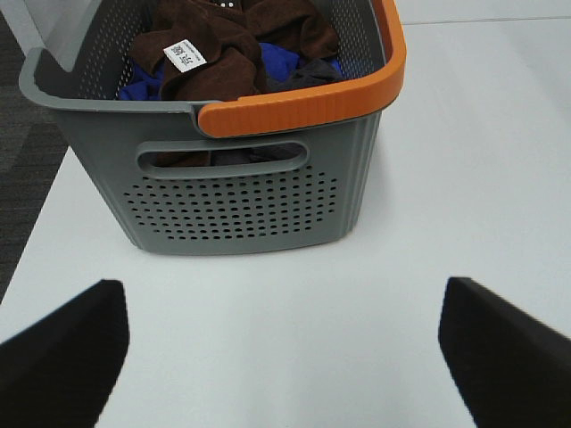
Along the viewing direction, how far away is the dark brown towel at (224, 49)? Estimated at 437 millimeters.
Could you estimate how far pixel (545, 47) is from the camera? Depth: 643 millimeters.
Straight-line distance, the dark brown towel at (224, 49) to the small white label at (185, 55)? 43 millimeters or so.
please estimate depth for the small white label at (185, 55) Looks like 414 millimeters.
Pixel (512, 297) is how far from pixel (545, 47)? Looks like 432 millimeters.
